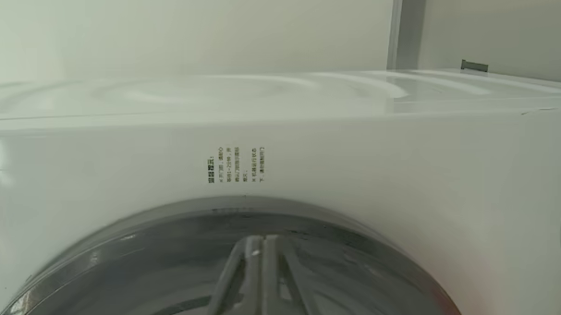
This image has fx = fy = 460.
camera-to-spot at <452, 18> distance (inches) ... 37
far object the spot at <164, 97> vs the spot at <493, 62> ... spot at <493, 62>
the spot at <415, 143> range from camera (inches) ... 16
